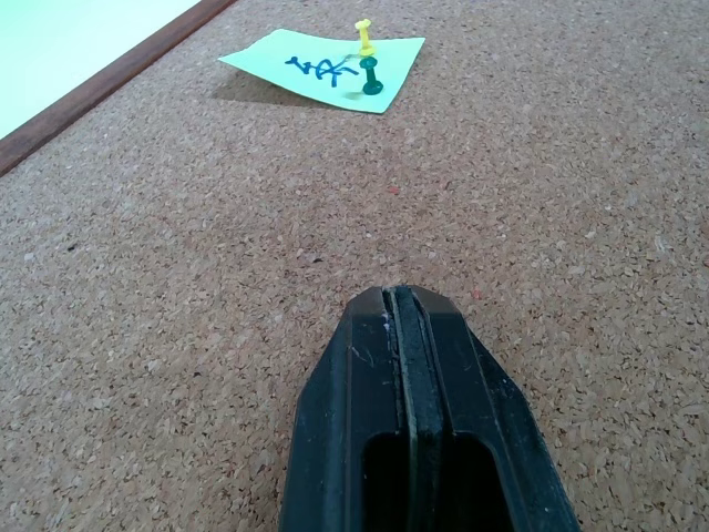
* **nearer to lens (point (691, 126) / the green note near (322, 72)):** point (691, 126)
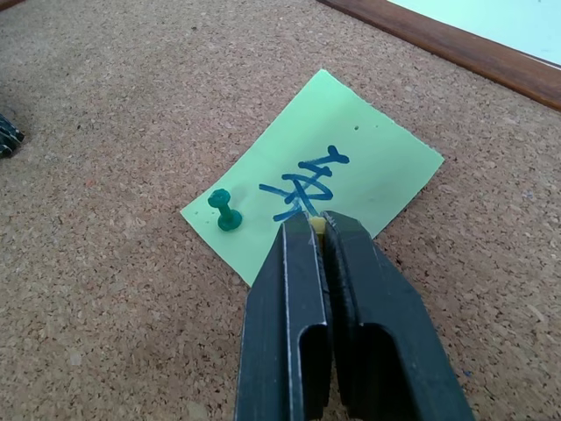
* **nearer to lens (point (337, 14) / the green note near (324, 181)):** green note near (324, 181)
